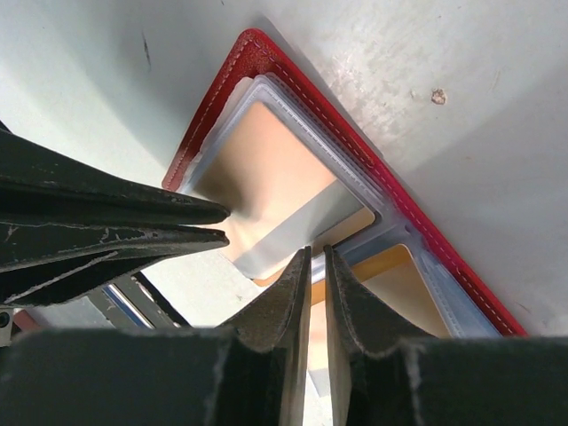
What is the fingertip distance to the red card holder at (256, 58) in centimetres? Format: JSON -> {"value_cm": 7.4}
